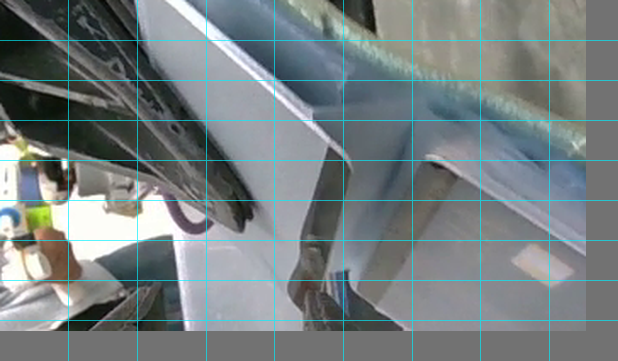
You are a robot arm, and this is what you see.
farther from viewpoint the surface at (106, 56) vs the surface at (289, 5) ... surface at (106, 56)
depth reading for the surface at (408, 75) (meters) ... 0.120
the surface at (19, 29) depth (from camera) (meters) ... 0.185
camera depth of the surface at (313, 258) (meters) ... 0.153
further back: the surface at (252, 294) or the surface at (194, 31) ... surface at (252, 294)
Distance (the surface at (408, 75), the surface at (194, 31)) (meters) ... 0.041
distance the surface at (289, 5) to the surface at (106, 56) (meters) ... 0.049
